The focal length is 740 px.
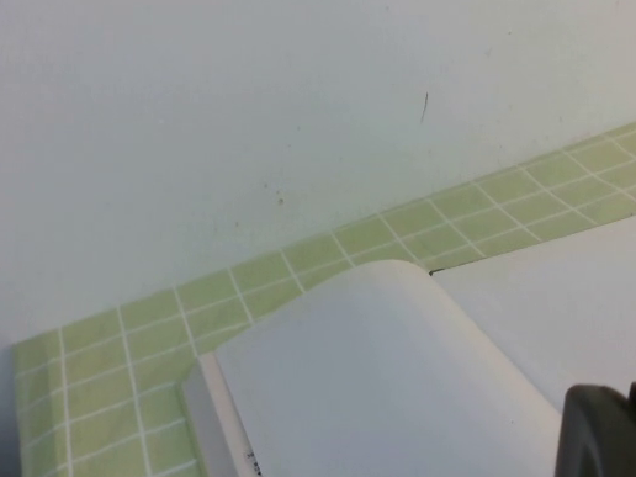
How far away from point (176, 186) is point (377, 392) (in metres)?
0.242

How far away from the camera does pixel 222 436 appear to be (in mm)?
465

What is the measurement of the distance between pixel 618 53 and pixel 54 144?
50.5 cm

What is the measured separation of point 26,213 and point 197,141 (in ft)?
0.452

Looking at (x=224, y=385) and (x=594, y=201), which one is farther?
(x=594, y=201)

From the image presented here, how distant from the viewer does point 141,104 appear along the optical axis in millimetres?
548

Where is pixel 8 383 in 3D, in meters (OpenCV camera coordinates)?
(-0.259, 0.122, 0.627)

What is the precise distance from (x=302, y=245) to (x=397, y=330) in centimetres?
17.4

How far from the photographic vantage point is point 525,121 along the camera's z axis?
0.692 m

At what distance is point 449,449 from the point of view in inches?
16.20

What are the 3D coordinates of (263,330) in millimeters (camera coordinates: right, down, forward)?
(-41, 69, 546)

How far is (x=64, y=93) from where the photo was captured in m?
0.524

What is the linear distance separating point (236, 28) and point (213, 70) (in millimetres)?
35

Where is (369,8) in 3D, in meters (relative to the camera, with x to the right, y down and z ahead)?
(0.040, -0.180, 0.578)

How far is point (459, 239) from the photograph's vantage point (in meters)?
0.621

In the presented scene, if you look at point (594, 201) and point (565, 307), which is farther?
point (594, 201)

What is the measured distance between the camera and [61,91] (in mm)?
523

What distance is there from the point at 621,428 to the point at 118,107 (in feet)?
1.641

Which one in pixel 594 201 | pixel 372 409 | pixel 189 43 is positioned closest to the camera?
pixel 372 409

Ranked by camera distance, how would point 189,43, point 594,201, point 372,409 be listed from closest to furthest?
point 372,409
point 189,43
point 594,201

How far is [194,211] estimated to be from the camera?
1.998 ft

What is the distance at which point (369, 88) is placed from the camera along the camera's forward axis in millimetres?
613

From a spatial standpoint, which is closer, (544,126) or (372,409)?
(372,409)
